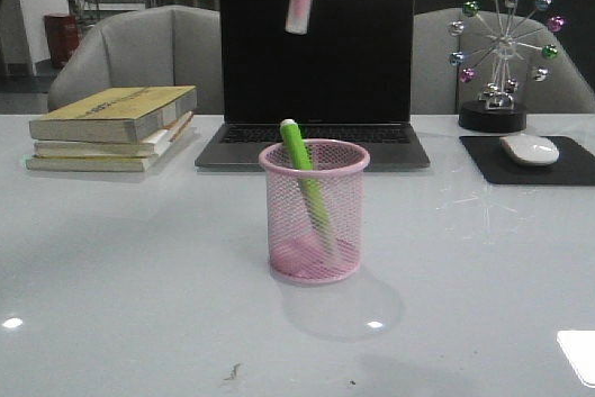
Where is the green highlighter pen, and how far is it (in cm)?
(297, 145), 46.8 cm
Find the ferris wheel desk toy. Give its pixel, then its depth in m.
(486, 65), 1.120 m
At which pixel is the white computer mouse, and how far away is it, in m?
(529, 150), 0.706 m
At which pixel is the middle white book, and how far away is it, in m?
(154, 144), 0.716 m
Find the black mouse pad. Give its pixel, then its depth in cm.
(494, 158), 75.6 cm
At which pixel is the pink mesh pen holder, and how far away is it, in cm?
(315, 187), 42.0 cm
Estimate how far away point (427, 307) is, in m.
0.425
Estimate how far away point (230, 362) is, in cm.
36.9
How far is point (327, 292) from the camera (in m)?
0.448
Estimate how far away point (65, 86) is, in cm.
114.5
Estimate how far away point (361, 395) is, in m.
0.340
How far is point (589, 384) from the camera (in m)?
0.345
